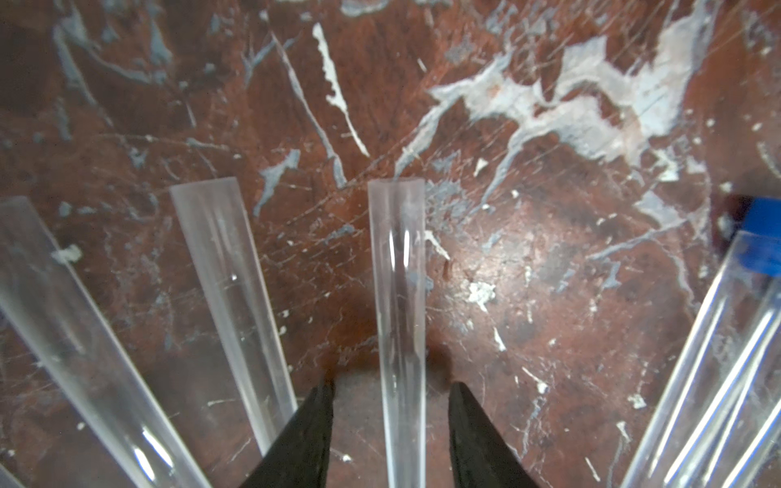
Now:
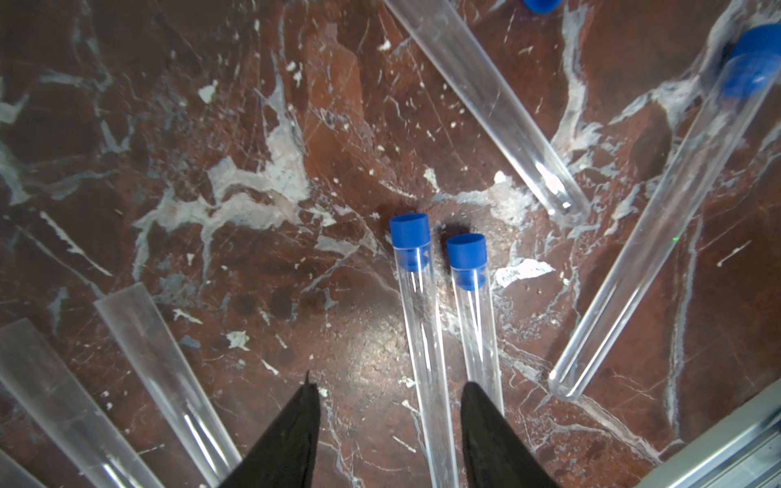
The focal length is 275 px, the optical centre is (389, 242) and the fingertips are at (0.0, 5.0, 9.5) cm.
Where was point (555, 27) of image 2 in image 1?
out of view
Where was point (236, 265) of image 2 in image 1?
[532, 195]
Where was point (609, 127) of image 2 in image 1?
out of view
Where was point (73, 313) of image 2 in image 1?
[293, 192]
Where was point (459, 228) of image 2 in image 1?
out of view
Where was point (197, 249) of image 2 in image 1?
[495, 157]
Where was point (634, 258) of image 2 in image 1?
out of view
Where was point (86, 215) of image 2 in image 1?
[376, 54]
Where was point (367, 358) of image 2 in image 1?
[612, 362]
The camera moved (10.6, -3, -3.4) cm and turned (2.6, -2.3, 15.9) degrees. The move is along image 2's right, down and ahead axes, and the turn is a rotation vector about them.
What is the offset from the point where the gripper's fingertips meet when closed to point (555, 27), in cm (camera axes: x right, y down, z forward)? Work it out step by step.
Same point in image 1: out of view, so can't triangulate
Estimated depth ≈ 10.5 cm
Right of the camera ≈ 6.4 cm
Down from the camera ≈ -7.8 cm
Offset = (right, down, depth) − fingertips = (6.4, -7.8, 10.5) − (0.0, 5.0, 9.5) = (6.4, -12.8, 1.0) cm
Would the fingertips close on that exact spot? no
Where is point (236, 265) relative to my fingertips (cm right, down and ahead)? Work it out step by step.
Same point in image 1: (532, 195)
Lens distortion: small
Corrected for the turn = (532, 195) rotated by (-2.6, 2.3, -15.9) degrees = (528, 168)
Shift in x = 528 − 236 = 292 px
Pixels from centre = 528 − 389 = 139 px
Depth = (focal length × move right − pixels from centre × move ahead) ÷ shift = (275 × 10.6 − 139 × (-3.4)) ÷ 292 = (2915 − (-472.6)) ÷ 292 = 3387.6 ÷ 292 = 11.6 cm
Right of the camera = (x − centre x) × depth ÷ focal length = (236 − 389) × 11.6 ÷ 275 = -6.5 cm
Down from the camera = (y − centre y) × depth ÷ focal length = (265 − 242) × 11.6 ÷ 275 = 1.0 cm
Offset = (right, down, depth) − fingertips = (-6.5, 1.0, 11.6) − (0.0, 5.0, 9.5) = (-6.5, -4.0, 2.1) cm
Would the fingertips close on that exact spot? no
